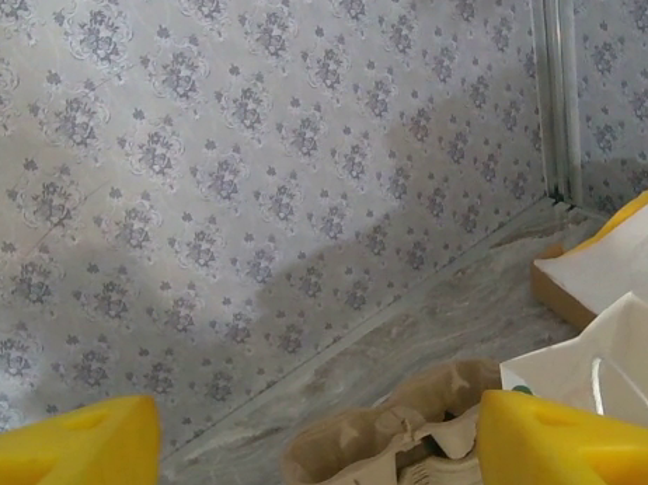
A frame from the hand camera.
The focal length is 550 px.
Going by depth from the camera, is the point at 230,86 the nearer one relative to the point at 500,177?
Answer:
yes
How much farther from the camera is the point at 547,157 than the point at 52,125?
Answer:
41.8 cm
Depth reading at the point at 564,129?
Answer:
89.8 cm
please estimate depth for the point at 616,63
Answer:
78.3 cm
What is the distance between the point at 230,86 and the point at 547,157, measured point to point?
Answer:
59.0 cm
